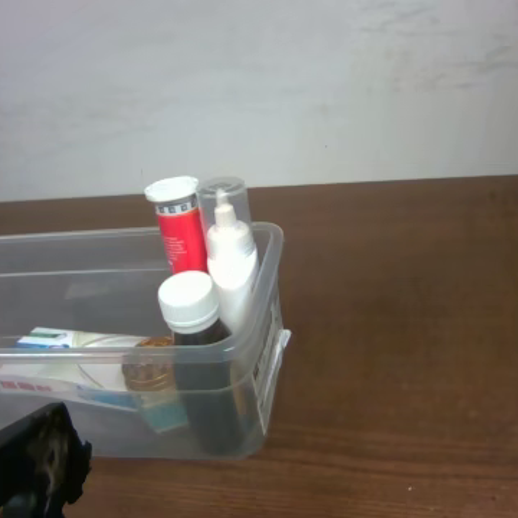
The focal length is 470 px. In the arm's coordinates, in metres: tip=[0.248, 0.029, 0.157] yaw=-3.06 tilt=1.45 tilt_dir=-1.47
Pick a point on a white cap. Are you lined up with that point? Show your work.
White cap: at (189, 301)
Where the gripper would land, going straight down: below the image
Gap right in the image ≈ -0.073 m
Gap up in the image ≈ 0.152 m
Image right, in the arm's axes = (cos(yaw), sin(yaw)) = (cos(-3.06), sin(-3.06)) = (-0.997, -0.082)
Image up, in the arm's axes = (-sin(yaw), cos(yaw)) = (0.082, -0.997)
Move = gap right * image right + gap up * image up = -0.073 * (-0.997, -0.082) + 0.152 * (0.082, -0.997) = (0.085, -0.146) m
New position = tip + move = (0.248, 0.029) + (0.085, -0.146) = (0.333, -0.117) m
Distance to move = sqrt(0.085^2 + (-0.146)^2) = 0.169 m
Lined up (within 0.02 m)? 0.169 >= 0.02, so no
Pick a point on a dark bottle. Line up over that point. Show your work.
Dark bottle: at (210, 397)
Where the gripper would land, going straight down: below the image
Gap right in the image ≈ -0.064 m
Gap up in the image ≈ 0.119 m
Image right, in the arm's axes = (cos(yaw), sin(yaw)) = (cos(-3.06), sin(-3.06)) = (-0.997, -0.082)
Image up, in the arm's axes = (-sin(yaw), cos(yaw)) = (0.082, -0.997)
Move = gap right * image right + gap up * image up = -0.064 * (-0.997, -0.082) + 0.119 * (0.082, -0.997) = (0.074, -0.113) m
New position = tip + move = (0.248, 0.029) + (0.074, -0.113) = (0.322, -0.084) m
Distance to move = sqrt(0.074^2 + (-0.113)^2) = 0.135 m
Lined up already (within 0.02 m)? 0.135 >= 0.02, so no
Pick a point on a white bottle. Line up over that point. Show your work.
White bottle: at (230, 246)
Where the gripper would land, going straight down: below the image
Gap right in the image ≈ -0.051 m
Gap up in the image ≈ 0.189 m
Image right, in the arm's axes = (cos(yaw), sin(yaw)) = (cos(-3.06), sin(-3.06)) = (-0.997, -0.082)
Image up, in the arm's axes = (-sin(yaw), cos(yaw)) = (0.082, -0.997)
Move = gap right * image right + gap up * image up = -0.051 * (-0.997, -0.082) + 0.189 * (0.082, -0.997) = (0.066, -0.184) m
New position = tip + move = (0.248, 0.029) + (0.066, -0.184) = (0.314, -0.155) m
Distance to move = sqrt(0.066^2 + (-0.184)^2) = 0.195 m
Lined up already (within 0.02 m)? 0.195 >= 0.02, so no
